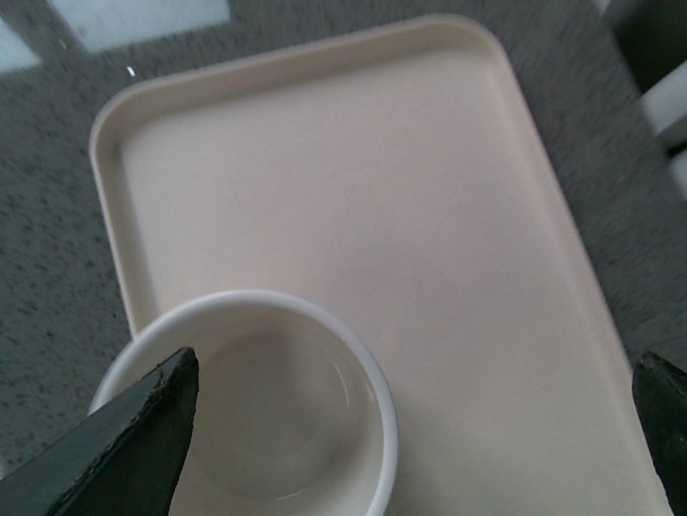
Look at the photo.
**Question:** i need the depth for the spot at pixel [550, 503]
**Answer:** 24.6 cm, roughly.

**Question:** Give me the depth of the spot at pixel [328, 237].
**Answer:** 26.6 cm from the camera.

**Question:** How far is it from the spot at pixel [305, 363] over to the spot at pixel [207, 309]?
**Answer:** roughly 9.4 cm

**Question:** What is the depth value of the spot at pixel [561, 170]?
**Answer:** Roughly 28.2 cm.

**Question:** Measure the spot at pixel [561, 170] to the spot at pixel [641, 221], straight line.
**Answer:** About 5.3 cm apart.

**Question:** How far would I have to move to get from the spot at pixel [303, 0] to the spot at pixel [328, 237] in a straight line?
**Answer:** My estimate is 13.8 cm.

**Question:** Does the spot at pixel [305, 363] fall at a range of less than 20 cm from the camera? Answer yes or no.
**Answer:** No.

**Question:** I'd like the distance from the camera to the spot at pixel [207, 309].
**Answer:** The camera is 16.8 cm from the spot at pixel [207, 309].

